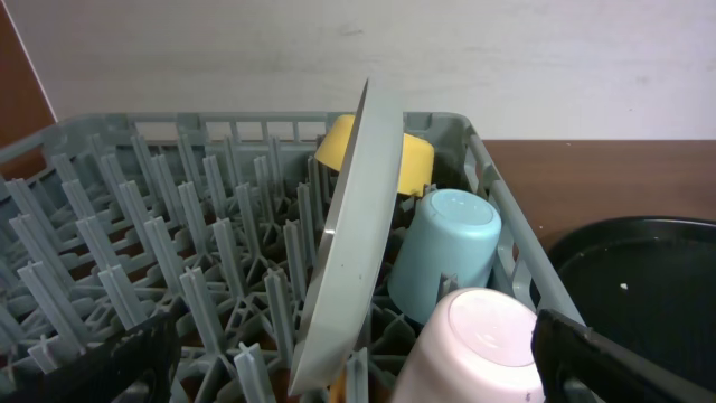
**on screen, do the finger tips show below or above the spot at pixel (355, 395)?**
Above

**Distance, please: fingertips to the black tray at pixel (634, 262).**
Approx. 0.372 m

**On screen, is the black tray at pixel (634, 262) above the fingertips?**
Yes

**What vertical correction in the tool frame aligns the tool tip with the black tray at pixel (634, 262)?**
Down: 0.135 m

